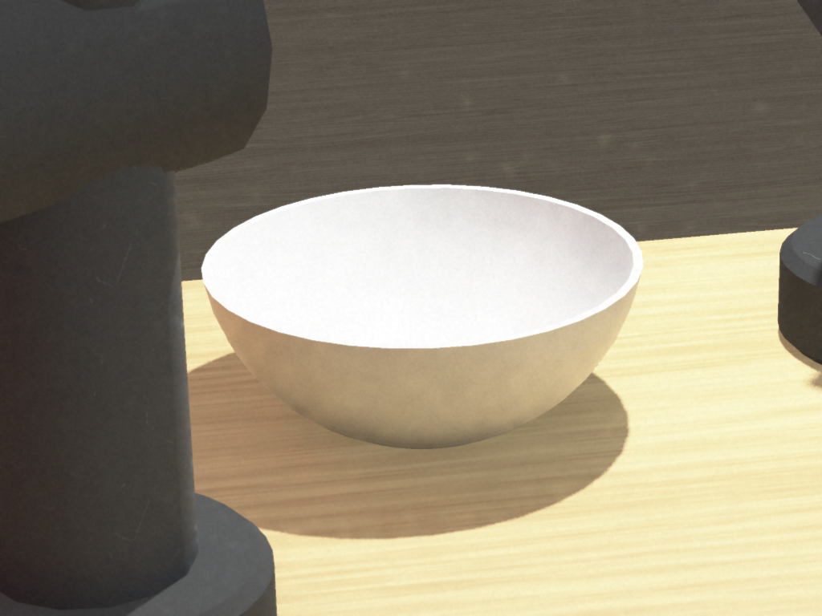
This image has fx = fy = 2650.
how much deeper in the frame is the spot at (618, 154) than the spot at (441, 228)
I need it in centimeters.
The spot at (618, 154) sits 200.6 cm further back.
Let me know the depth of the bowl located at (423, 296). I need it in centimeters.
Depth: 94.6 cm.
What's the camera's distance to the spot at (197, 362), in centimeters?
Estimated at 94.4 cm.
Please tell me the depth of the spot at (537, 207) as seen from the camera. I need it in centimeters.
The spot at (537, 207) sits about 93.5 cm away.
